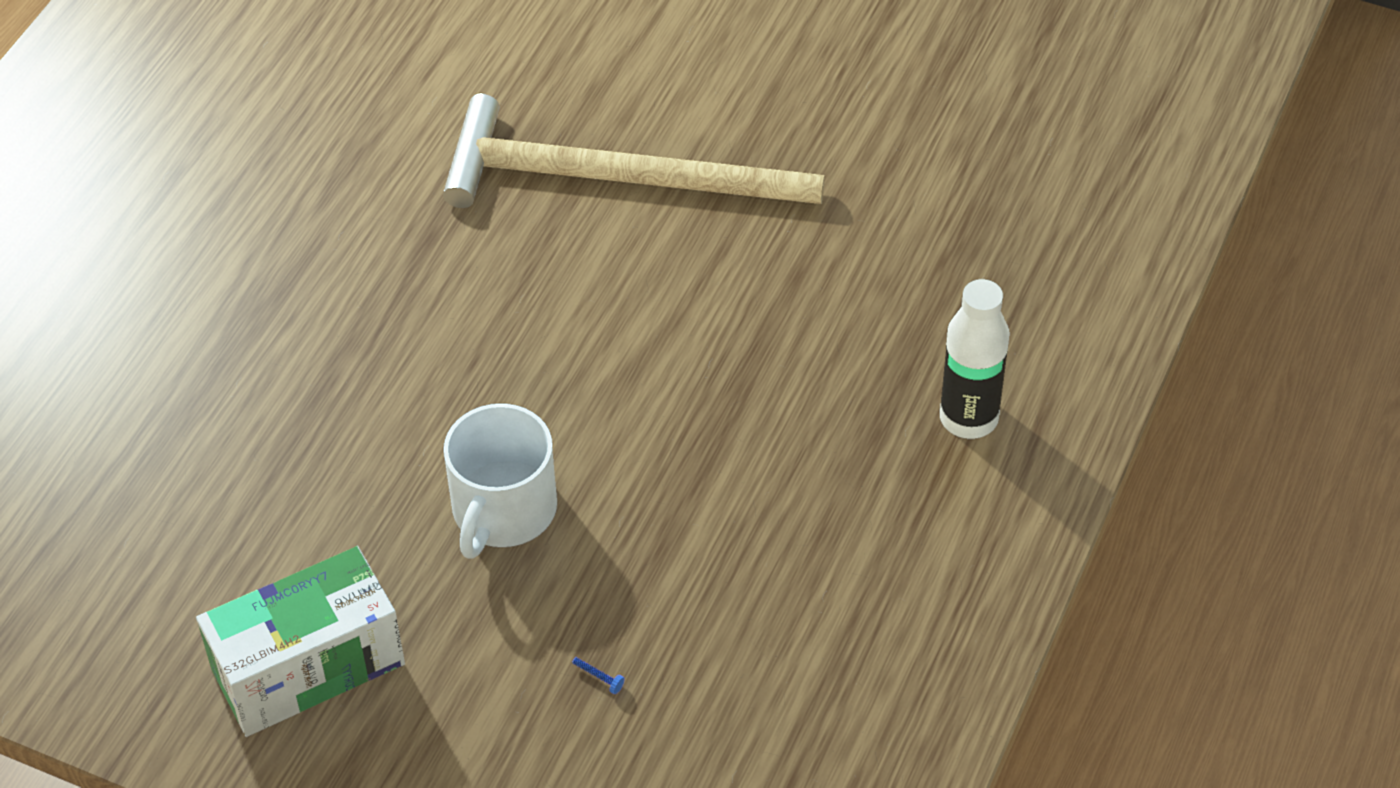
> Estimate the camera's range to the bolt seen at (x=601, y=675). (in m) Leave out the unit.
2.01
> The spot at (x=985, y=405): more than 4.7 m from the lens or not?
No
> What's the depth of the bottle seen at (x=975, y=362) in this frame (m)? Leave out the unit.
2.08
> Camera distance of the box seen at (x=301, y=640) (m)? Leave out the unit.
1.96
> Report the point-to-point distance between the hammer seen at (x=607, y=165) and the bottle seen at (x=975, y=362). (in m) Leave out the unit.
0.41
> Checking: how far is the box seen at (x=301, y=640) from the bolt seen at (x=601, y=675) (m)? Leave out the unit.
0.22
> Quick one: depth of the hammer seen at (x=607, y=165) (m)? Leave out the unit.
2.31
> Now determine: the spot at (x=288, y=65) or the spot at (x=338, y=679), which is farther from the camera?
spot at (x=288, y=65)
